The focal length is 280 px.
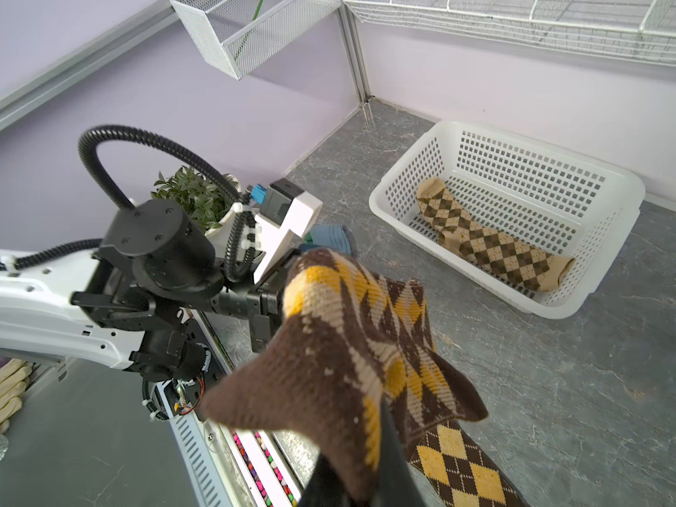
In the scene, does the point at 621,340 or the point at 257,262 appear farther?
the point at 621,340

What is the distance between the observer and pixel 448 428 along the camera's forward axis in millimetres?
396

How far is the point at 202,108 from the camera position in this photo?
633 millimetres

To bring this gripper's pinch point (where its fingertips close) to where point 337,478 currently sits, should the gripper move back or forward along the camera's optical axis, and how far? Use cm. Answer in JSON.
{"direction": "back", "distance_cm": 3.2}

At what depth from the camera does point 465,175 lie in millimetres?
588

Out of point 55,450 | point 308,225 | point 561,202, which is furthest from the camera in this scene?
point 55,450

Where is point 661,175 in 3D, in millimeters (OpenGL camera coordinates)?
(538, 120, -434)

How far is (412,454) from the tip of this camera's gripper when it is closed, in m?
0.379

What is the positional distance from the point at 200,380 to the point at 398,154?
626 millimetres

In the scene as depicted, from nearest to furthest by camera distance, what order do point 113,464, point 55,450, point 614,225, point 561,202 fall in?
point 614,225 < point 561,202 < point 113,464 < point 55,450

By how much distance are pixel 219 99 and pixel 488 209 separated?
619 mm

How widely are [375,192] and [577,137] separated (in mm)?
385

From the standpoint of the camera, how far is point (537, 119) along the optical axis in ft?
1.733

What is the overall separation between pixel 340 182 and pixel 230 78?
32.4 cm

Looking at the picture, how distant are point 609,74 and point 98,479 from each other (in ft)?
3.428

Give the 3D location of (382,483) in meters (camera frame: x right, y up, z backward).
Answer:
(0.010, -0.047, -0.062)

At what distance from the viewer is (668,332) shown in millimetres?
370

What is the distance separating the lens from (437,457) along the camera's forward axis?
1.266 ft

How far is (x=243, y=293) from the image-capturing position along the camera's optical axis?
269mm

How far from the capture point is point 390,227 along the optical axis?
1.969 ft

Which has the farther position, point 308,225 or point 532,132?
point 532,132

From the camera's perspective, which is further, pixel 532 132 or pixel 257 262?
pixel 532 132

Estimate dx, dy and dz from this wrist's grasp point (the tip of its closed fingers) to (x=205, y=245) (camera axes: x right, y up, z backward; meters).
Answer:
(-0.127, 0.056, -0.173)

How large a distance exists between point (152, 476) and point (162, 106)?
0.629 m

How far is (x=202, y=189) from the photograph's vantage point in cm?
54.5

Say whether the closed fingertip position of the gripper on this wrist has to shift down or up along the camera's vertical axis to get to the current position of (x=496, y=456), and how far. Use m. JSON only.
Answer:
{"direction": "down", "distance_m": 0.202}

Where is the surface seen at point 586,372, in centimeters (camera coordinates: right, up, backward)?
(34.8, -15.5, -37.9)
